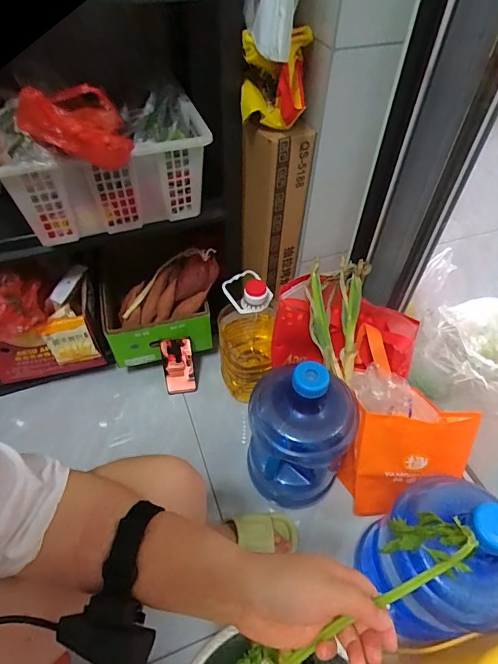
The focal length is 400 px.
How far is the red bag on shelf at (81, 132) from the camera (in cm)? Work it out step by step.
Edge pixels: (18, 95), (133, 143)
Real size ≈ 15.4 cm
Apparent size = √((133 - 18)² + (143 - 95)²) = 125 px
Distance = focal length · real size / apparent size = 400 · 15.4 / 125 = 49.3 cm
